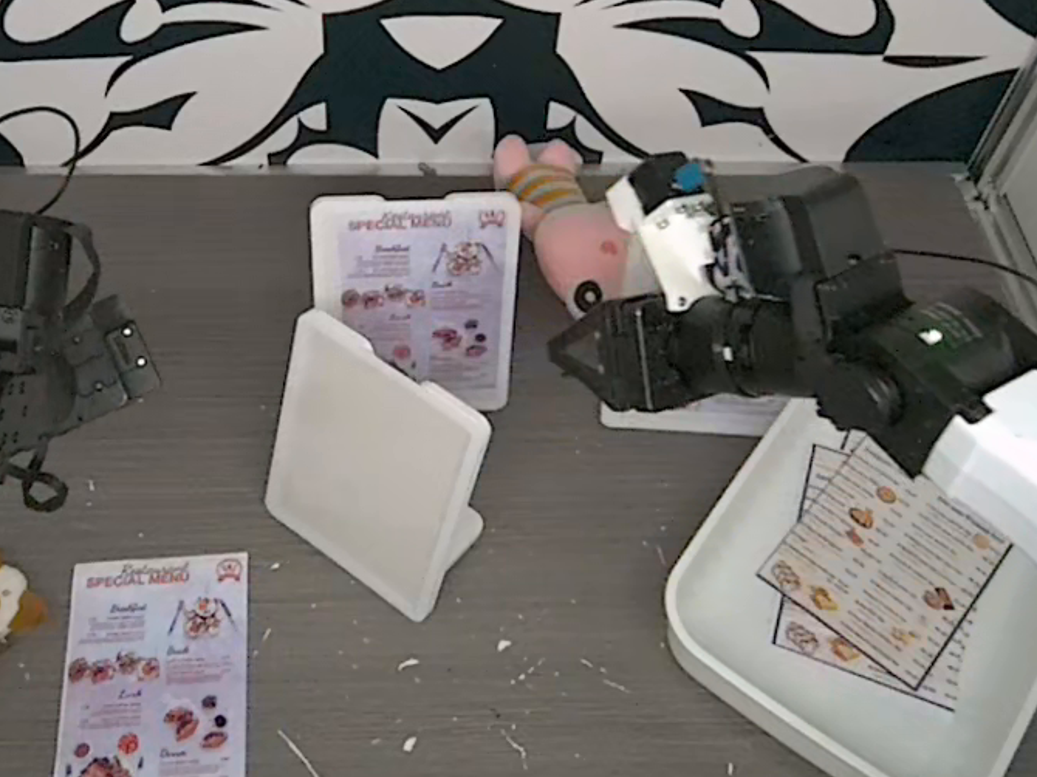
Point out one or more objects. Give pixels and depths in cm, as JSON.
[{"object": "pink special menu sheet", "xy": [150, 734], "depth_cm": 86.8}]
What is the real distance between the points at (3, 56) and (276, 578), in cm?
57.9
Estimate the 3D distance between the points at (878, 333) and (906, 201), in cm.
75.2
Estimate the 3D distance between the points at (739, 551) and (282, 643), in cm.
37.3
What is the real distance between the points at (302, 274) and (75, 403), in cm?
28.6
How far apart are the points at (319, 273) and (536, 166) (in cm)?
30.8
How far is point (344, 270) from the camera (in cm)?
94.9
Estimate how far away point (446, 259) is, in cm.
94.6
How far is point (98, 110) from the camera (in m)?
1.205
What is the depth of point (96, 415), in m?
0.721
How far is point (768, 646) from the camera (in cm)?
90.7
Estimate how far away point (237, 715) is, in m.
0.875
